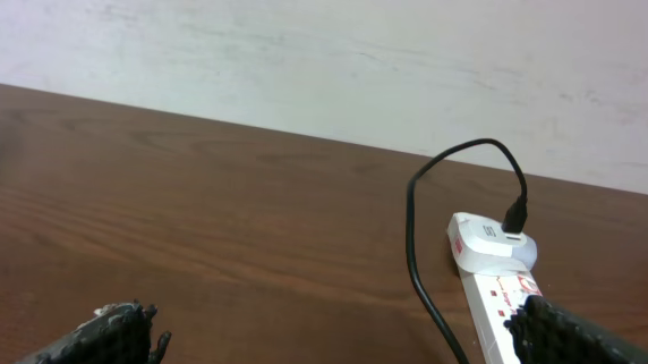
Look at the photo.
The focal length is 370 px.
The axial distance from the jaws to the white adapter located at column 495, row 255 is 206 millimeters.
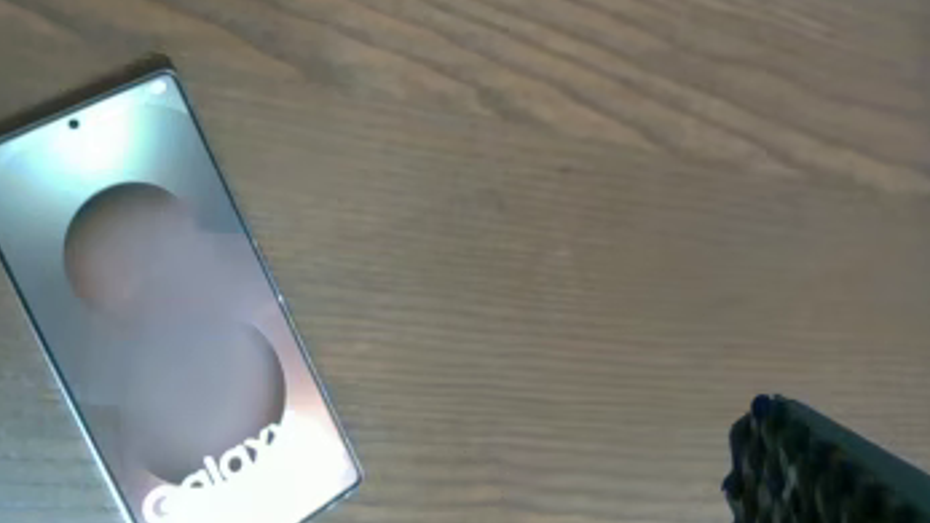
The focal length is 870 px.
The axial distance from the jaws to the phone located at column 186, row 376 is 157 millimeters.
